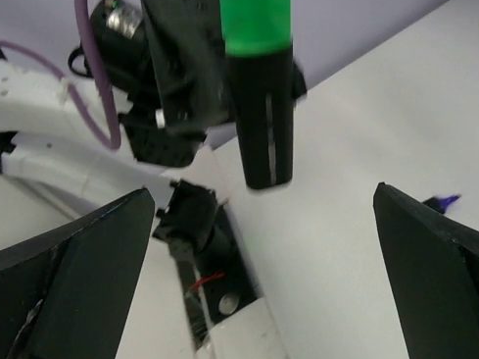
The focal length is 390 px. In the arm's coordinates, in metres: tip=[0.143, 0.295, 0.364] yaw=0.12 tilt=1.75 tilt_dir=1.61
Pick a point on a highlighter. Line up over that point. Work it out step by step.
Highlighter: pixel (259, 102)
Where the gripper would land: below the image
Offset right in the image ≈ 0.007 m
Offset up in the image ≈ 0.032 m
Image right, in the arm's axes = (cos(yaw), sin(yaw)) = (cos(0.12), sin(0.12)) = (0.993, 0.120)
Image up, in the arm's axes = (-sin(yaw), cos(yaw)) = (-0.120, 0.993)
Move = offset right × image right + offset up × image up = 0.007 × (0.993, 0.120) + 0.032 × (-0.120, 0.993) = (0.003, 0.033) m
New position = tip + move = (0.143, 0.295) + (0.003, 0.033) = (0.146, 0.328) m
Distance to move = √(0.003² + 0.033²) = 0.033 m
Lined up already (within 0.02 m)? 0.033 ≥ 0.02, so no
